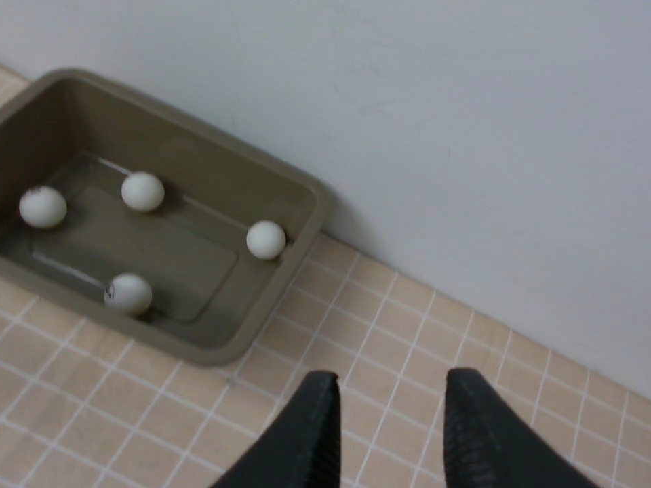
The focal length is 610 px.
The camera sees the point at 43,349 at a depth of 56.1 centimetres.
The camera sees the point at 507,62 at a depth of 44.1 centimetres.
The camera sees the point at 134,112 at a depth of 62.4 centimetres.
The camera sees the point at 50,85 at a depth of 60.7 centimetres.
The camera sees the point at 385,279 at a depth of 67.5 centimetres.
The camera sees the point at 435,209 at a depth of 59.1 centimetres.
